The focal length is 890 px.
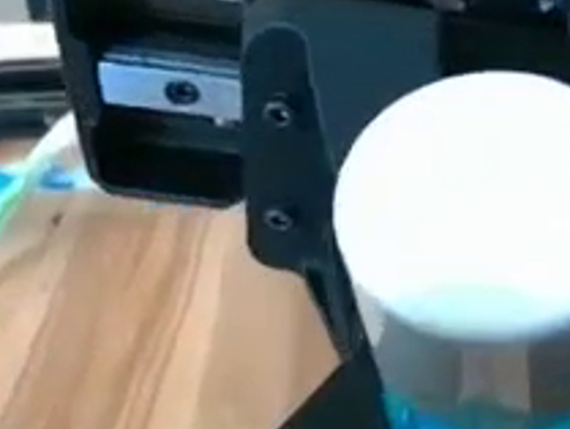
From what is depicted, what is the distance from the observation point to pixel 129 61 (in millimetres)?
158

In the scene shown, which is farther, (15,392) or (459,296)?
(15,392)

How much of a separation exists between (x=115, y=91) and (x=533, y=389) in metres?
0.117

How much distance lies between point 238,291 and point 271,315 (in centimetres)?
2.4

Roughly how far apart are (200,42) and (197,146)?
24mm

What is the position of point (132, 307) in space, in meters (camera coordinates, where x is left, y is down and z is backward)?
(0.064, 0.040, -0.393)

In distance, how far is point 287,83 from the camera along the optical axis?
13.4 centimetres

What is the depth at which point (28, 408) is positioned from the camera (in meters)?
0.346

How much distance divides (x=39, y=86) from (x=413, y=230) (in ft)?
1.752

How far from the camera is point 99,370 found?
0.362 meters

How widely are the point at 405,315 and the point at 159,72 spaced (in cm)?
10.7

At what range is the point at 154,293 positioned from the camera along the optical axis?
40.2 cm

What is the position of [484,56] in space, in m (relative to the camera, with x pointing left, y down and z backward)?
(-0.032, -0.025, -0.140)

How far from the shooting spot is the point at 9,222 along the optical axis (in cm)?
46.2

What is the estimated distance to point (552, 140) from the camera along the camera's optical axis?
6.3cm

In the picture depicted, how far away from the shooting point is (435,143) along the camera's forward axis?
0.211ft

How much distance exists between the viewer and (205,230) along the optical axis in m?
0.442

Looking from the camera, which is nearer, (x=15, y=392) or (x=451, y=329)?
(x=451, y=329)

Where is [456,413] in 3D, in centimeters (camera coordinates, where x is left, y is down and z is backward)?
(-1.3, 1.5, -6.7)
